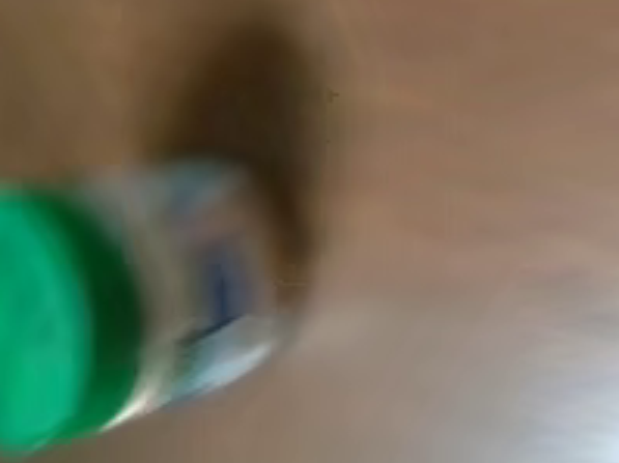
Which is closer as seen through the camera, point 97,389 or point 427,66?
point 97,389

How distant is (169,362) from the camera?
0.246 m

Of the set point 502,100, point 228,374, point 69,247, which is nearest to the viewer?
point 69,247

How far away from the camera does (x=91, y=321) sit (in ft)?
0.733

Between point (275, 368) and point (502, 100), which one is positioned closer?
point (502, 100)

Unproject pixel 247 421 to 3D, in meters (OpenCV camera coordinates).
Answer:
(-0.019, 0.057, 0.306)

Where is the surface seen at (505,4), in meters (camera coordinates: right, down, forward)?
(0.047, -0.055, 0.242)

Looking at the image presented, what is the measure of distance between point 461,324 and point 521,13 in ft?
0.260

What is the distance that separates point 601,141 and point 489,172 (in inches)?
1.15

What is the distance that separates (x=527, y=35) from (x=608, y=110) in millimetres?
27

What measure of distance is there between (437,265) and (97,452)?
0.152 metres

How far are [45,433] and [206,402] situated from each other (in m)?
0.086

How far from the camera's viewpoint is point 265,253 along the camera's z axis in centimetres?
28.0

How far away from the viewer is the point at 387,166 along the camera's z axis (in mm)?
267

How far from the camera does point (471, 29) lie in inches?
9.75

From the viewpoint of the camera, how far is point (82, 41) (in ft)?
1.073

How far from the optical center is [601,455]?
0.792ft

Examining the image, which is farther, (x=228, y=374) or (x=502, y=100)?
(x=228, y=374)

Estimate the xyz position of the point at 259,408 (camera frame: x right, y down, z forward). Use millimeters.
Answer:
(-15, 53, 303)

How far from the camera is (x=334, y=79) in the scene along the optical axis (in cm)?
27.3

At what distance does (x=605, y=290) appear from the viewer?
0.775ft

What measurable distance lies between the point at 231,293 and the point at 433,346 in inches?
2.15

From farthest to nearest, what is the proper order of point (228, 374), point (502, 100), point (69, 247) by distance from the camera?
1. point (228, 374)
2. point (502, 100)
3. point (69, 247)
